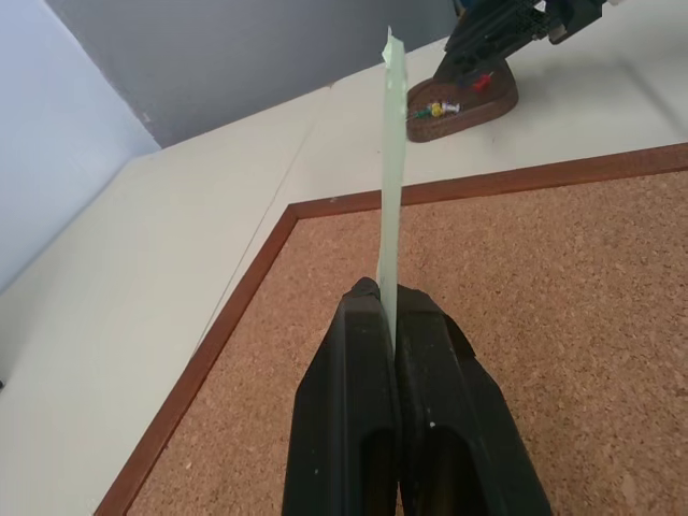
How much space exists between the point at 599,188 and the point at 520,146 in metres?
0.075

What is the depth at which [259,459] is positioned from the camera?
0.574 ft

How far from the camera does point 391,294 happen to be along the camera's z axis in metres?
0.078

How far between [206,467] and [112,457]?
0.277 ft

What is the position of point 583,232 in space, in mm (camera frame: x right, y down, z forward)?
(106, -13, 186)

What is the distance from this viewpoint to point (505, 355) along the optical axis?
6.33 inches

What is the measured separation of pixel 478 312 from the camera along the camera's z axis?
180mm

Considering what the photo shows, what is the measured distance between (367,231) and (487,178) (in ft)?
0.248

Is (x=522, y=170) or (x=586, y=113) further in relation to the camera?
(x=586, y=113)

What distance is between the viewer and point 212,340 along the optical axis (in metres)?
0.243

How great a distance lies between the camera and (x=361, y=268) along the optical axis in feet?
0.771

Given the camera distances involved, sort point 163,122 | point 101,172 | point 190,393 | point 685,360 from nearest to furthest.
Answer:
point 685,360
point 190,393
point 101,172
point 163,122

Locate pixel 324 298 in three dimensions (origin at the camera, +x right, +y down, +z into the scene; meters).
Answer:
(-0.011, 0.020, 0.230)

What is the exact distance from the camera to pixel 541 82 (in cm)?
30.8

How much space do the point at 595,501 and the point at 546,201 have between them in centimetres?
13.8

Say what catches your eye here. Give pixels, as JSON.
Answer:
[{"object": "green note", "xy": [395, 173]}]

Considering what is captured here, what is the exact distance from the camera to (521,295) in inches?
6.97

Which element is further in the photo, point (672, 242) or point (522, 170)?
point (522, 170)
